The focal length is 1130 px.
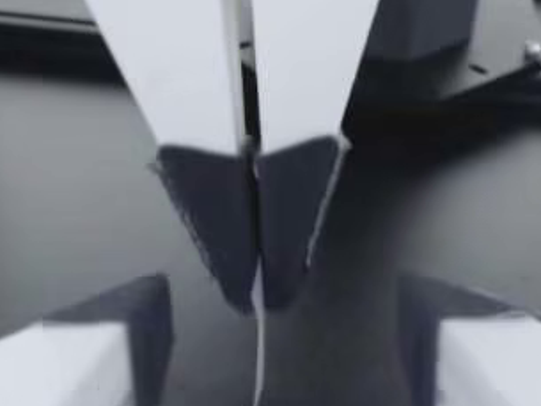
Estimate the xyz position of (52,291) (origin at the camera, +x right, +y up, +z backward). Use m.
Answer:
(-0.090, -0.037, -0.469)

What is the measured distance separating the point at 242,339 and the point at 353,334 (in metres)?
0.045

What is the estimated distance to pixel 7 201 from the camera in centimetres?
51.9

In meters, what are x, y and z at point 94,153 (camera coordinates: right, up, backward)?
(-0.085, 0.024, -0.553)

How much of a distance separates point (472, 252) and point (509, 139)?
0.332 ft

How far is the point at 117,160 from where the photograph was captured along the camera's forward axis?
0.550 m

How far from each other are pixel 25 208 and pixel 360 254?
0.152 metres

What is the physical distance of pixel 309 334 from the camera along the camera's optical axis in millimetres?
455

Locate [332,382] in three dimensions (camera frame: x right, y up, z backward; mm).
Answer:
(24, -69, -434)

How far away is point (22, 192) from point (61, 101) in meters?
0.082

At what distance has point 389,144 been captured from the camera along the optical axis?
0.573 m

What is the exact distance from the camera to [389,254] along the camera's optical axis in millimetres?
500

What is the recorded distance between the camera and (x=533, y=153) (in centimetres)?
57.2

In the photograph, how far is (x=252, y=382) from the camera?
0.432 m

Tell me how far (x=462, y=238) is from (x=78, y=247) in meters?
0.171

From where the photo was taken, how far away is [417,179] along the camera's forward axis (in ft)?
1.795

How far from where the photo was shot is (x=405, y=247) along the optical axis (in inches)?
19.84

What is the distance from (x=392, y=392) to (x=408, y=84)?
0.202 meters
